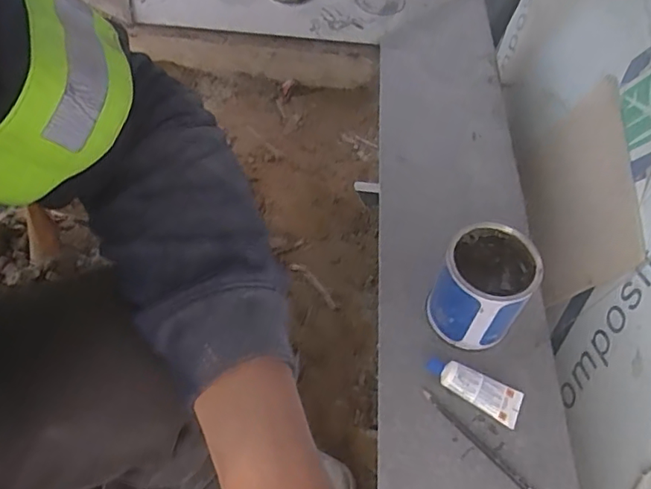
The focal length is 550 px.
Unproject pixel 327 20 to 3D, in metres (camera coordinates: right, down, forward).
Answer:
(0.004, -0.432, 1.053)

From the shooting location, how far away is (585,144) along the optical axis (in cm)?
101.9

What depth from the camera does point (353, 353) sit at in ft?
2.658

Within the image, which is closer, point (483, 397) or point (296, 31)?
point (483, 397)

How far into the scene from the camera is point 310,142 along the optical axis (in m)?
1.117

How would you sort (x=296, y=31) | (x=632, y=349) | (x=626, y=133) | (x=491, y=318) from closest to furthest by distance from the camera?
(x=491, y=318) < (x=632, y=349) < (x=626, y=133) < (x=296, y=31)

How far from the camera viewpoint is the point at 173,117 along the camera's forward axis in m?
0.285

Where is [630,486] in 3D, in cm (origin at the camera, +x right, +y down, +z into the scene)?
(41.9, 33.2, 75.0)

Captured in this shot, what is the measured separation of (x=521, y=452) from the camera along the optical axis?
59.3 centimetres

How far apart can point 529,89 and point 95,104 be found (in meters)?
1.215

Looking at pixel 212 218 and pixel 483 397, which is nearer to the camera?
pixel 212 218

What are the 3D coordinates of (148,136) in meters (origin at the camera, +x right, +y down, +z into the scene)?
(-0.090, -0.055, 0.277)

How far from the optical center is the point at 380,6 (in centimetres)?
113.3

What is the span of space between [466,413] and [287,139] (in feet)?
2.259

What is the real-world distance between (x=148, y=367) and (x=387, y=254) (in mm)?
524

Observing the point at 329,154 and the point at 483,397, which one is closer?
the point at 483,397

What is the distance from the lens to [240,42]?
3.556 feet

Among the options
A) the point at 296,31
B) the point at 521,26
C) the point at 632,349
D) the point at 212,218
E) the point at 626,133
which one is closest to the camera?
the point at 212,218

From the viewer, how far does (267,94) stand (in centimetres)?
117.5

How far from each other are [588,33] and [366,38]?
0.436m

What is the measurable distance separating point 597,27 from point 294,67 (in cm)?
59.2

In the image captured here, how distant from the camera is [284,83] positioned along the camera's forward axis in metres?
1.160

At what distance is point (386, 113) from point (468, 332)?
20.56 inches
